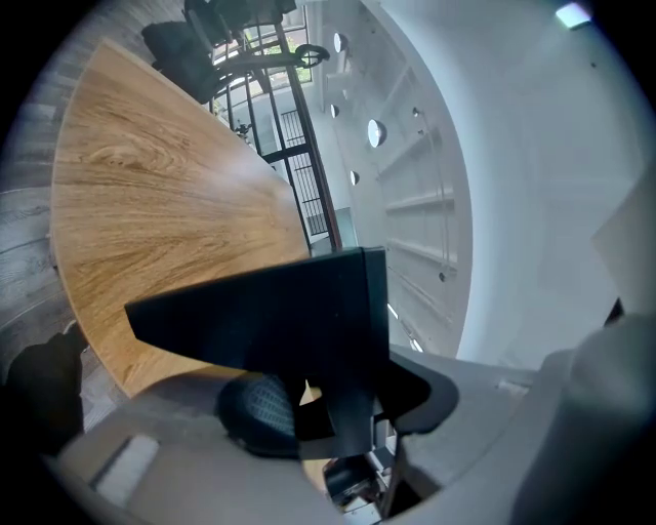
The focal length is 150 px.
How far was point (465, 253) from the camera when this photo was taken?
1199 millimetres

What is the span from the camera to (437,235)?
9.437 feet

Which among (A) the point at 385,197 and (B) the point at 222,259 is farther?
(A) the point at 385,197

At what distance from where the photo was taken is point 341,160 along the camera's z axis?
423.2cm

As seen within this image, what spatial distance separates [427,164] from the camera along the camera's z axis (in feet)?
7.92

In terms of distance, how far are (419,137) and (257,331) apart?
372.3cm

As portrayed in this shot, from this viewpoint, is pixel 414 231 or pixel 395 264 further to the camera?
pixel 395 264

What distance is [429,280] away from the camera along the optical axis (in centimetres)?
324.6

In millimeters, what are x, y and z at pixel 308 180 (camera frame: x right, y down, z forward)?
(-750, -2725, 4703)

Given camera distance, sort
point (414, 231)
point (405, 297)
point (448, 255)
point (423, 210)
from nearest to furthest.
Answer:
point (448, 255) < point (423, 210) < point (414, 231) < point (405, 297)

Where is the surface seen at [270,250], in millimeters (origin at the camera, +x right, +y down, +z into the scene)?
(-164, -35, 402)

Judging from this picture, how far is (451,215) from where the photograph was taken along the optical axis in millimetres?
2310

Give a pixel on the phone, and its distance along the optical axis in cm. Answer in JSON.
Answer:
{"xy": [267, 309], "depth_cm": 6.4}

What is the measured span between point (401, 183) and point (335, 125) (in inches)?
106.52

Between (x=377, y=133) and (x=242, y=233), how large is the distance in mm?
2738

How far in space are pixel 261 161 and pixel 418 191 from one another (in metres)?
3.63

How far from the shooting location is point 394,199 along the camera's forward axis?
4.09 m

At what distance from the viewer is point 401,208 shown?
389.7 cm

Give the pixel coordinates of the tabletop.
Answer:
(144,185)
